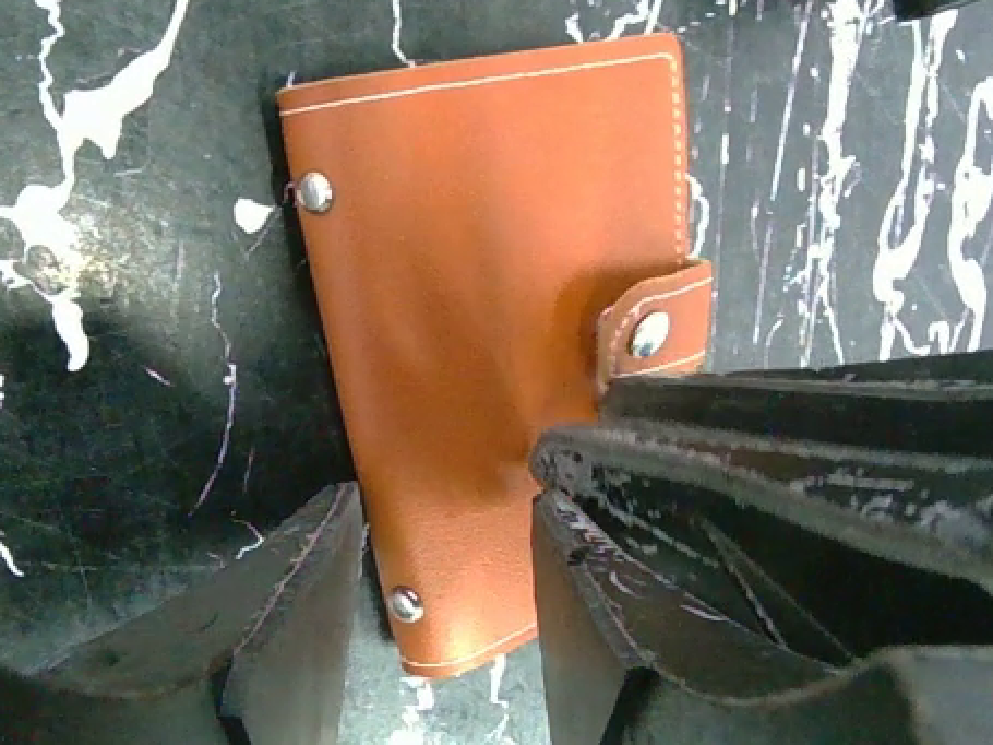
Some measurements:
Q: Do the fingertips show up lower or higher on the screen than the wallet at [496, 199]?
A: lower
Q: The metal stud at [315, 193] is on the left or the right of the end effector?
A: left
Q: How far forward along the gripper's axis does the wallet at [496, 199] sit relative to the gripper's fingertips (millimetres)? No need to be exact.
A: 35
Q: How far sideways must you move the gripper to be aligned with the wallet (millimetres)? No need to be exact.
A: 9 right
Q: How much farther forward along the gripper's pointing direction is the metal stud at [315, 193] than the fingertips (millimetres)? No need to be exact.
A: 28
